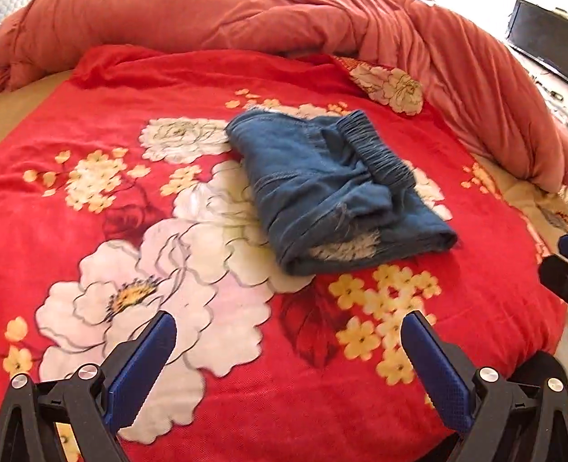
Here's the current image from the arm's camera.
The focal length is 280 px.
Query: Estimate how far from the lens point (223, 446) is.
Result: 10.5 cm
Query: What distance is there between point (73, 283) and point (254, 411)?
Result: 13.9 cm
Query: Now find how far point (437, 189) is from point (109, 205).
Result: 38.4 cm
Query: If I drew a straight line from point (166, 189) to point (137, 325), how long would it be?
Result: 12.9 cm
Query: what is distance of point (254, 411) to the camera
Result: 11.9 cm
